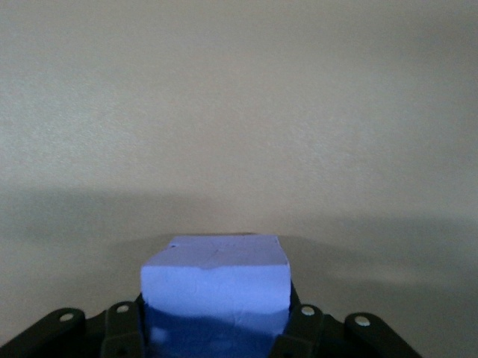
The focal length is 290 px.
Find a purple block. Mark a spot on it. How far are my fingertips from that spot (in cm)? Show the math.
Where the fingertips would meet: at (223, 291), depth: about 16.4 cm
Purple block: at (216, 291), depth: about 11.1 cm
Ahead = object depth - fingertip depth = 11.1 - 16.4 = -5.3 cm
Right of the fingertips: about 0.1 cm
Down from the fingertips: about -2.0 cm
Distance = sqrt(ahead^2 + right^2 + down^2) = sqrt((-5.3)^2 + 0.1^2 + (-2.0)^2) = 5.7 cm
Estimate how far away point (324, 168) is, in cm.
19.0
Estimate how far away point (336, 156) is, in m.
0.190
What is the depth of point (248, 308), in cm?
11.2
